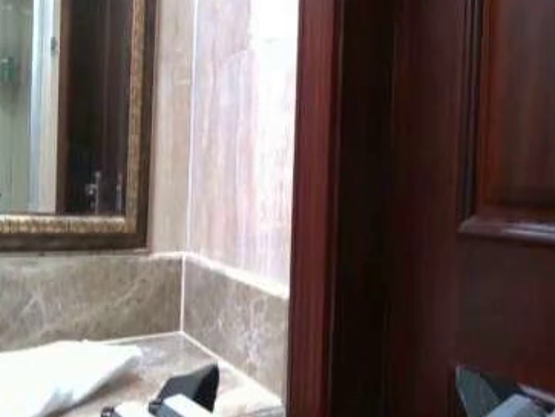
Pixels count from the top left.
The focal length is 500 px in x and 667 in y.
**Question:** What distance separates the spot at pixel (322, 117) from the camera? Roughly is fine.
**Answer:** 65 centimetres or so.

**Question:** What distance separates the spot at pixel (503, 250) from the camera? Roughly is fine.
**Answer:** 55 centimetres or so.

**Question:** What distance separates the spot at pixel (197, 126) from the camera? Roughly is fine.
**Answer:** 100 centimetres or so.

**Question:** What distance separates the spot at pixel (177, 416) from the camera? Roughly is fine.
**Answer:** 15 centimetres or so.

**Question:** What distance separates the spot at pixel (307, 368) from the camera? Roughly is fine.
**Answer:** 67 centimetres or so.

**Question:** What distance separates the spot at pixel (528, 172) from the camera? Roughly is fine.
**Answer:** 53 centimetres or so.

